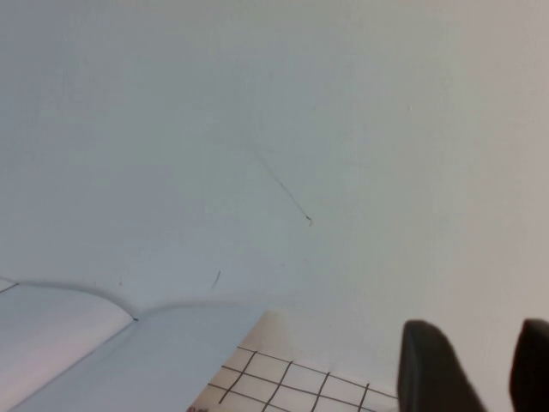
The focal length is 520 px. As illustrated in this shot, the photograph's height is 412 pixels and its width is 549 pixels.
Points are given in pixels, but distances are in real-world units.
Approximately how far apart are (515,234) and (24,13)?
0.60 meters

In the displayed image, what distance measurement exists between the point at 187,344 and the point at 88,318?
14.2 centimetres

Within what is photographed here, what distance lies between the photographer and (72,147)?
66.2 centimetres

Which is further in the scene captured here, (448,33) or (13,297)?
(13,297)

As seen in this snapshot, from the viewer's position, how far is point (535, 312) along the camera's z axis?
1.759ft

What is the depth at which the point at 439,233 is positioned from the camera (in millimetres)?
545

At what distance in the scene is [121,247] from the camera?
0.69 m

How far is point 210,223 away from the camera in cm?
63.7

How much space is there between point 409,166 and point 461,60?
0.11 meters

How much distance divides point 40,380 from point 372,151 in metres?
0.42

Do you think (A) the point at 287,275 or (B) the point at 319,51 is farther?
(A) the point at 287,275

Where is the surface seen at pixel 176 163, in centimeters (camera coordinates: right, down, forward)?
(-11.5, -6.4, 62.1)

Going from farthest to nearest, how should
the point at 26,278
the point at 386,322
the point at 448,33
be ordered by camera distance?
the point at 26,278 → the point at 386,322 → the point at 448,33

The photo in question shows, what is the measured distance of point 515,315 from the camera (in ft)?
1.78

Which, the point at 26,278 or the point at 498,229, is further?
the point at 26,278

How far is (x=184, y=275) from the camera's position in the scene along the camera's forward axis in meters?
0.68

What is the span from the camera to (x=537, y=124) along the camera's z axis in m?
0.48

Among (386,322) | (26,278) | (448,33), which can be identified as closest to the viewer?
(448,33)

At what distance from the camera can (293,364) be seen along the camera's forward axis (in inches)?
26.01

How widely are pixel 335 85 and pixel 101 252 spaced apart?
390 millimetres

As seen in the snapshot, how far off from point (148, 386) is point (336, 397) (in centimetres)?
22.1

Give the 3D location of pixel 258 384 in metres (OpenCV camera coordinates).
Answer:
(-0.017, 0.198, 0.619)

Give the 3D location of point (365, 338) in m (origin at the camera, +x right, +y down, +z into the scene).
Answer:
(0.110, 0.144, 0.618)
